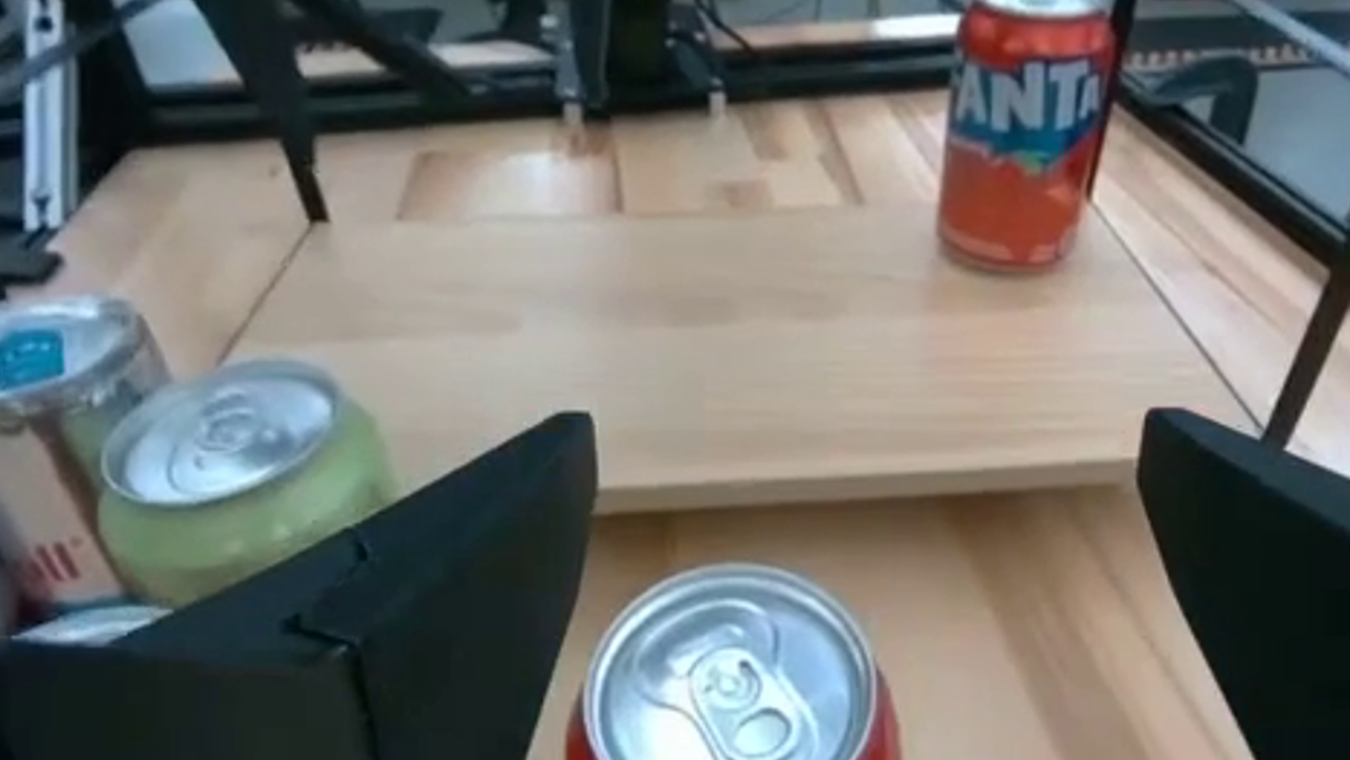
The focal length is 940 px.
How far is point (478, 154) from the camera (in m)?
0.64
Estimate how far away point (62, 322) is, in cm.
24.8
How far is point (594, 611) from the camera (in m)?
0.33
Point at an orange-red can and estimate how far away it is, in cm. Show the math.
Location: (1027, 125)
Edges: (950, 114), (1102, 133)
Size in the image = √((1102 − 950)² + (133 − 114)²) = 153 px
Actual size ≈ 6.6 cm
Depth = focal length × actual size / size in the image = 940 × 6.6 / 153 = 40.5 cm
